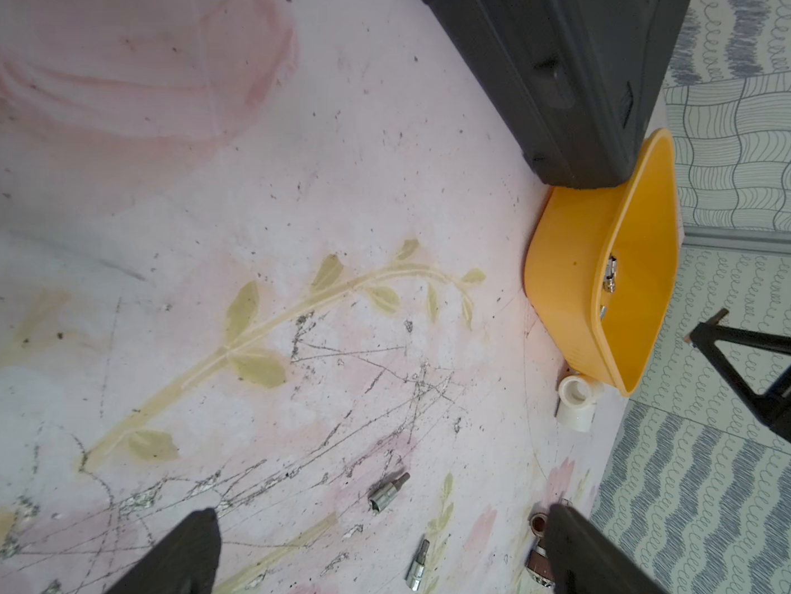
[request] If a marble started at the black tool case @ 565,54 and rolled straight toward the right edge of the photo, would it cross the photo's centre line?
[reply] no
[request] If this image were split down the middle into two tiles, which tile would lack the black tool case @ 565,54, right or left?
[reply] left
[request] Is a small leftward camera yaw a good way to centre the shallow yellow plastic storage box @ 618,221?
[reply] no
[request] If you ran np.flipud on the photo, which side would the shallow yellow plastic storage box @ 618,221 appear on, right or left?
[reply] right
